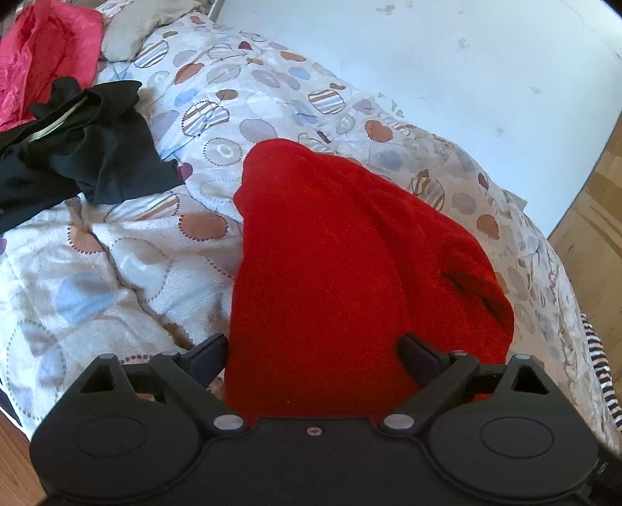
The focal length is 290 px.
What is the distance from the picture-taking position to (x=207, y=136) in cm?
33.5

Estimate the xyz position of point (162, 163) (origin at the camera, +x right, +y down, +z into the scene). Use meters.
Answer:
(-0.186, -0.129, 0.305)

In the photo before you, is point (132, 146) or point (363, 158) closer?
point (132, 146)

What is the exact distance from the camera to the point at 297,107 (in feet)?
1.49

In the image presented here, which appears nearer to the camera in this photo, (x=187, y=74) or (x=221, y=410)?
(x=221, y=410)

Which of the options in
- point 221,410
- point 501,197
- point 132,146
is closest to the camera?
point 221,410

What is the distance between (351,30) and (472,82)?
62.2 centimetres

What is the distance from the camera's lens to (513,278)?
0.42 m

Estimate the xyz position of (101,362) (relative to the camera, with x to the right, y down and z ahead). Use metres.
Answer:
(-0.073, 0.032, 0.076)

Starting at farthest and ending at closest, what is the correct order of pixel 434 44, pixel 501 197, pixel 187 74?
pixel 434 44, pixel 501 197, pixel 187 74

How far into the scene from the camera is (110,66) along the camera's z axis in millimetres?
369

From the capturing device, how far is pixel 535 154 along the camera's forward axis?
1063mm

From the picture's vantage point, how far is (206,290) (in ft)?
0.63

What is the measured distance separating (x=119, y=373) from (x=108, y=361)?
0.035 feet

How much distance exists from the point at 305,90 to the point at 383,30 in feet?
3.17

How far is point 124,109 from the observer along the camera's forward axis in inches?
11.64

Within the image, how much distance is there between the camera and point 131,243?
199mm

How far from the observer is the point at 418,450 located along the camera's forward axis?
0.162 ft

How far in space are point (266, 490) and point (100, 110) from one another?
39.1 centimetres

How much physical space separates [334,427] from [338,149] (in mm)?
482

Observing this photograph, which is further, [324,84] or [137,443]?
[324,84]

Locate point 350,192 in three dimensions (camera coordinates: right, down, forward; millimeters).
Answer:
(24, -50, 187)

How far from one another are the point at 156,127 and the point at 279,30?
4.150 ft
